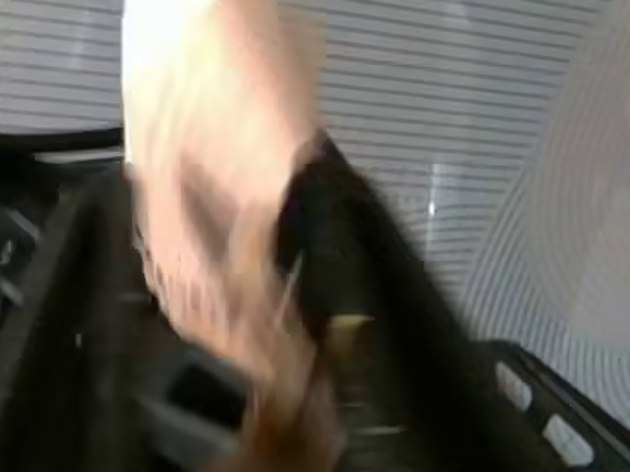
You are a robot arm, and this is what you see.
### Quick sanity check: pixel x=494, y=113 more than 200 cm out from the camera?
No.

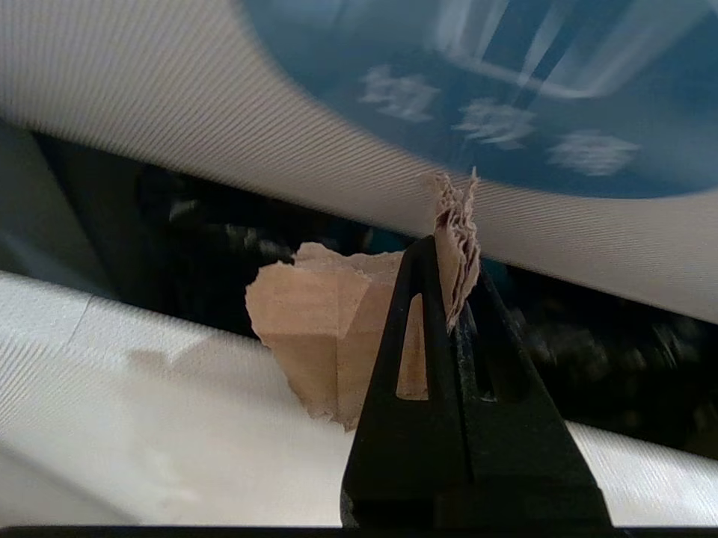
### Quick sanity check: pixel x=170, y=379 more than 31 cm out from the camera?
No.

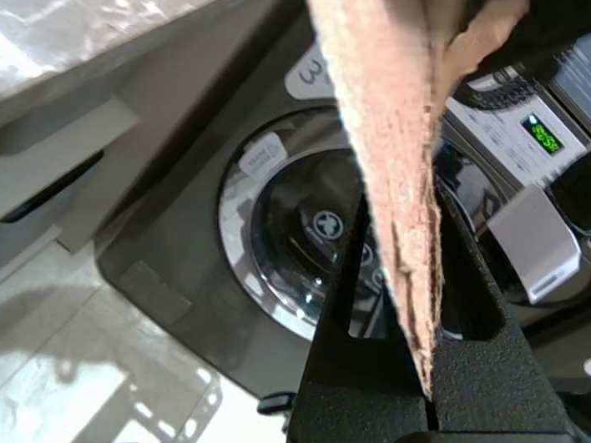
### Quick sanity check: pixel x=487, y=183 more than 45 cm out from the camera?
Yes.

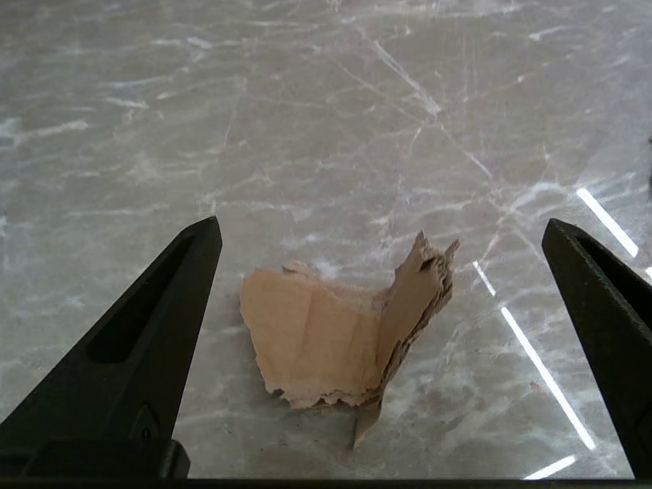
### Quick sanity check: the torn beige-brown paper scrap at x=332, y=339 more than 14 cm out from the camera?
Yes.

